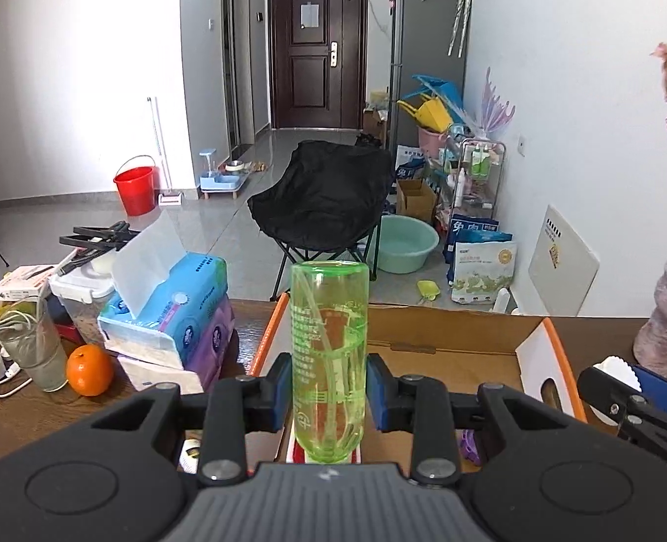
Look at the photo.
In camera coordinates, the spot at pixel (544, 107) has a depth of 1.28 meters.
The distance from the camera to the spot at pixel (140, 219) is 2.43 meters.
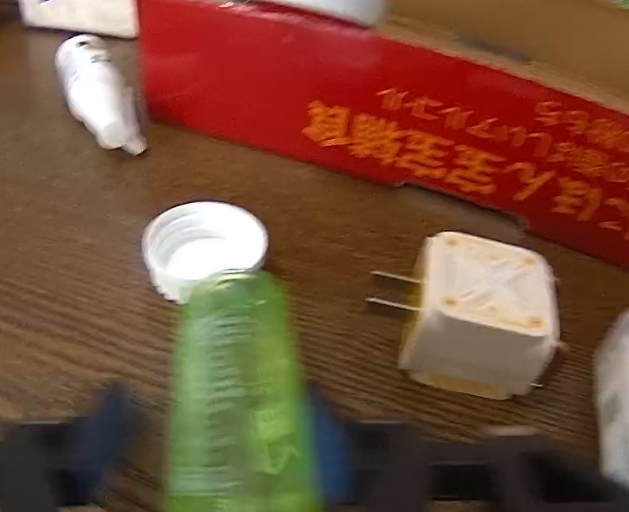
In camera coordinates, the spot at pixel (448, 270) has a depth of 0.18 meters.
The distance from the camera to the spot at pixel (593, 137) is 0.21 meters.
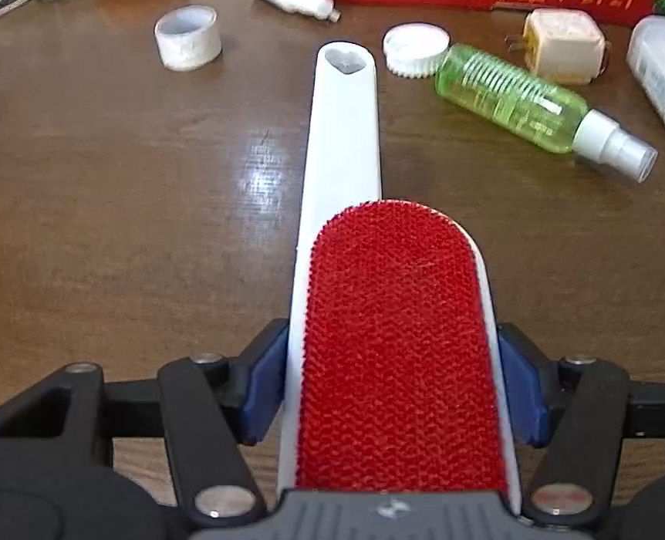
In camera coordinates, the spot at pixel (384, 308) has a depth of 0.14 meters.
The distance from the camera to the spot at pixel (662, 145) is 0.29 meters.
